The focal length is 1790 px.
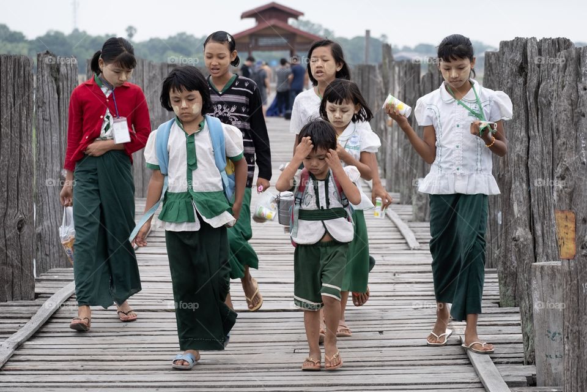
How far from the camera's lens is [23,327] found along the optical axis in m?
12.4

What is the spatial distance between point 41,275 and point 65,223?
2.40 m

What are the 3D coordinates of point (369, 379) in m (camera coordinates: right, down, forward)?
(0.44, 1.07, 10.45)

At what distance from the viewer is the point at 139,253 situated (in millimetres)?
17969

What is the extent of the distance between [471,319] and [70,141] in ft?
10.9

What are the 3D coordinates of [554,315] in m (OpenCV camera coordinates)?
(1.52, 0.69, 10.41)

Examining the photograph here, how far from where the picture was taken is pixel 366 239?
12062 millimetres

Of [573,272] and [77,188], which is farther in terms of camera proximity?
[77,188]

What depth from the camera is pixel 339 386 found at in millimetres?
10242

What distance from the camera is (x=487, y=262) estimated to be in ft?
54.4

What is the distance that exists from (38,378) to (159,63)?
651 inches

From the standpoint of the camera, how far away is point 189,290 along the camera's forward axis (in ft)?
36.1

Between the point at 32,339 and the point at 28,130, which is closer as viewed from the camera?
the point at 32,339

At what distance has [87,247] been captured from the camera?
1273 centimetres

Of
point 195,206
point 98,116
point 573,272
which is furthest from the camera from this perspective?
point 98,116

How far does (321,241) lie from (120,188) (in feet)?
8.82

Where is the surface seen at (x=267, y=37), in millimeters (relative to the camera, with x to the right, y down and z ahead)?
(-947, -5781, 65125)

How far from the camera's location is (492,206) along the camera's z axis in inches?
634

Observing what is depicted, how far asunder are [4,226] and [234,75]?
2.69 meters

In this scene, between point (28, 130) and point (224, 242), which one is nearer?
point (224, 242)

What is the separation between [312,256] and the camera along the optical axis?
10758 millimetres

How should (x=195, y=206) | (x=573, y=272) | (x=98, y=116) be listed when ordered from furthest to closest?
(x=98, y=116), (x=195, y=206), (x=573, y=272)

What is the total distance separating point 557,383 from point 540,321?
14.5 inches
